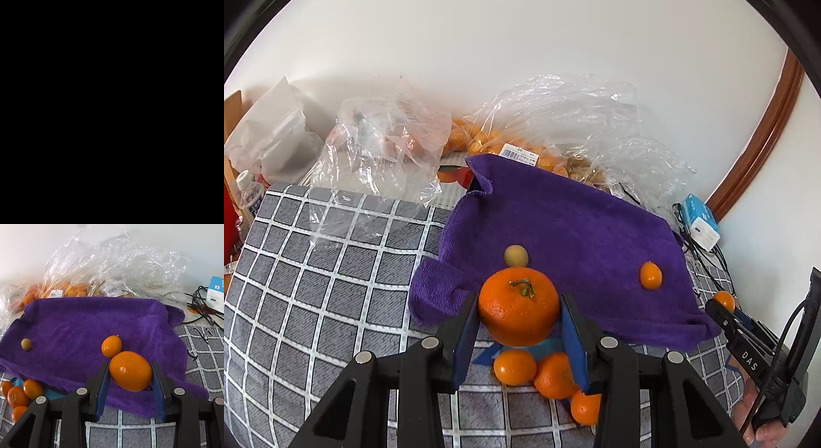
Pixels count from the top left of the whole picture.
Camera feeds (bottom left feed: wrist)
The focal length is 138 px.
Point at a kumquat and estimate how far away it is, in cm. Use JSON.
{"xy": [111, 345], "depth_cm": 21.0}
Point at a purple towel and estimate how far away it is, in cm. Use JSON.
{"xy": [83, 325], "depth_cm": 28.1}
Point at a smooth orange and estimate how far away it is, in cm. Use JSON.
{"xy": [130, 370], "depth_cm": 9.9}
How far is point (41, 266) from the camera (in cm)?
37.8
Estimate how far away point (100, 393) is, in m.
0.07
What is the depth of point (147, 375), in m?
0.10
